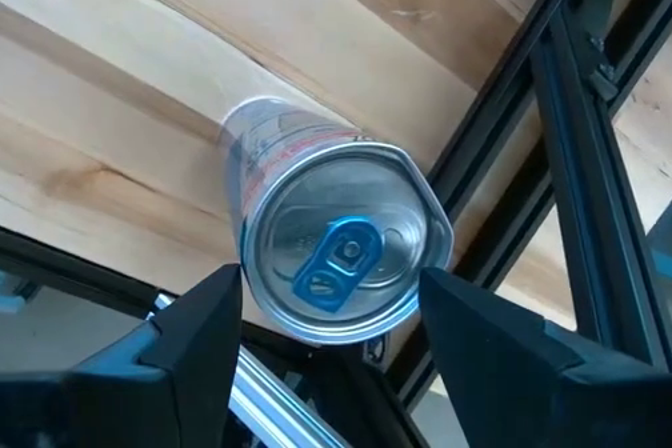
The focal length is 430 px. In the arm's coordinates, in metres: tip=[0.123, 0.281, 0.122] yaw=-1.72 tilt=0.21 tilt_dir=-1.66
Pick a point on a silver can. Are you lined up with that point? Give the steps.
Silver can: at (339, 220)
Where the gripper would land: (343, 283)
Error right in the picture ≈ -0.002 m
Error up in the picture ≈ 0.018 m
Picture right, in the arm's axes = (cos(yaw), sin(yaw)) = (cos(-1.72), sin(-1.72)) = (-0.149, -0.989)
Picture up, in the arm's axes = (-sin(yaw), cos(yaw)) = (0.989, -0.149)
Move = error right × picture right + error up × picture up = -0.002 × (-0.149, -0.989) + 0.018 × (0.989, -0.149) = (0.018, -0.001) m
New position = tip + move = (0.123, 0.281) + (0.018, -0.001) = (0.141, 0.280) m
Distance to move = √(0.018² + (-0.001)²) = 0.018 m
Lined up (within 0.02 m)? 0.018 < 0.02, so yes
